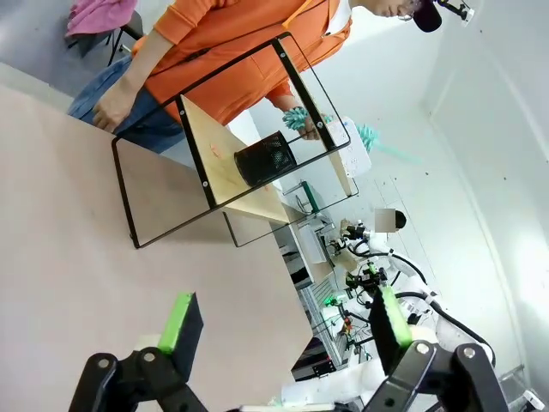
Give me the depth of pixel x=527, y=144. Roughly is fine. Around 1.8 meters.
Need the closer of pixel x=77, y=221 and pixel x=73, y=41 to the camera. Pixel x=77, y=221.
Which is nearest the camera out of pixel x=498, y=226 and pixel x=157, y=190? Pixel x=157, y=190.
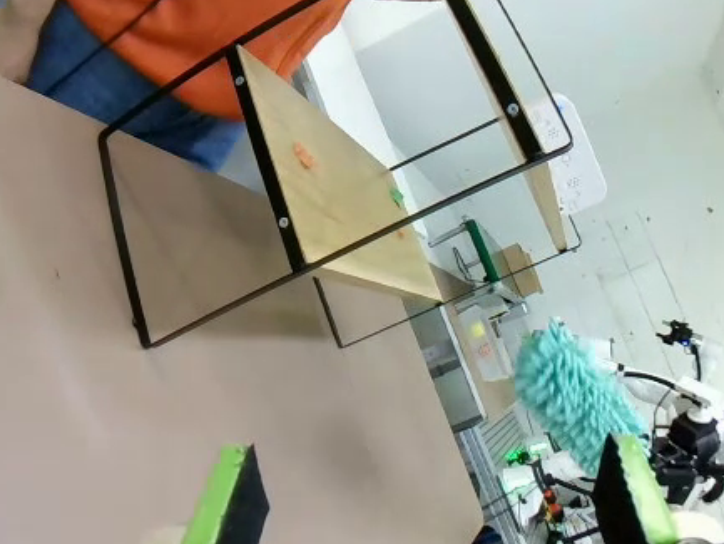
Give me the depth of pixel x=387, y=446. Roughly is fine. Around 0.8 meters.
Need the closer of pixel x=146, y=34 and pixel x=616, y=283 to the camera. Pixel x=146, y=34.
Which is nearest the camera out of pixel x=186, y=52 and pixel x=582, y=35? Pixel x=186, y=52.
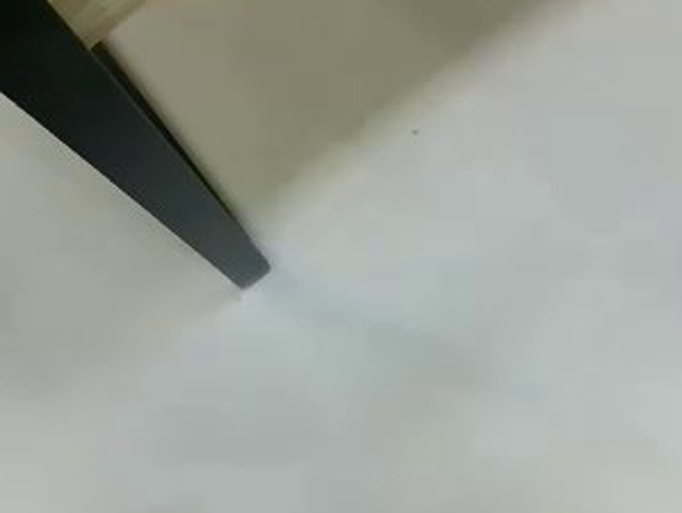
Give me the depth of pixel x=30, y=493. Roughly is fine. Around 0.2 meters.
